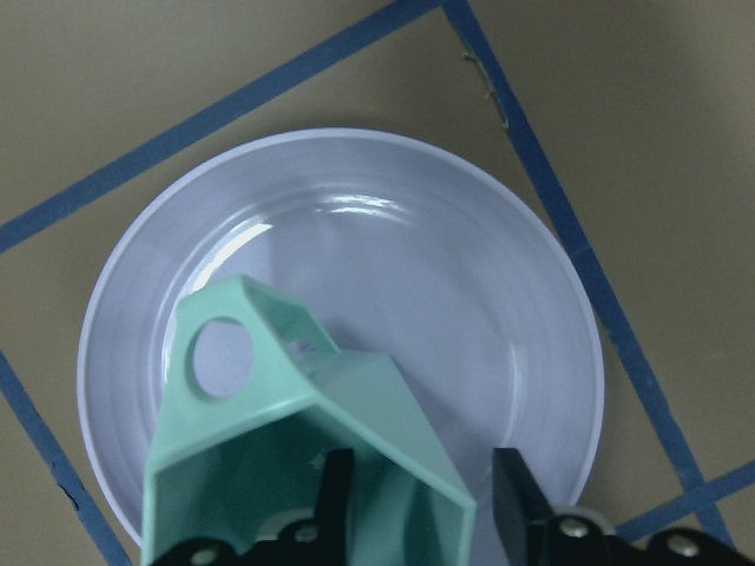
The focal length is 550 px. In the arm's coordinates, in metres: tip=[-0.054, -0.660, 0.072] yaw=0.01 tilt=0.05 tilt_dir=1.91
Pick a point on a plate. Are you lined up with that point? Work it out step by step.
Plate: pixel (420, 262)
Going straight down, the gripper lands at: (423, 481)
Error right in the picture ≈ 0.003 m
Error up in the picture ≈ 0.062 m
Picture right, in the arm's axes = (cos(yaw), sin(yaw)) = (cos(0.01), sin(0.01)) = (1.000, 0.010)
Picture up, in the arm's axes = (-sin(yaw), cos(yaw)) = (-0.010, 1.000)
Move = error right · picture right + error up · picture up = 0.003 · (1.000, 0.010) + 0.062 · (-0.010, 1.000) = (0.002, 0.062) m
New position = tip + move = (-0.054, -0.660) + (0.002, 0.062) = (-0.052, -0.598) m
Distance to move = √(0.002² + 0.062²) = 0.062 m
Lined up (within 0.02 m)? 0.062 ≥ 0.02, so no
